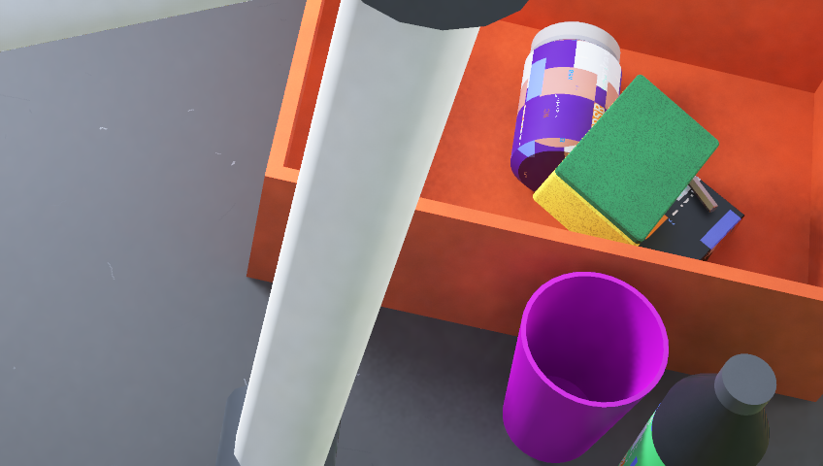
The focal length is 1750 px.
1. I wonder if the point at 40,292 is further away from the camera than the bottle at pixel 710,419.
yes
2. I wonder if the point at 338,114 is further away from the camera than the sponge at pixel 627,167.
no
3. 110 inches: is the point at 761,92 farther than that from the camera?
no
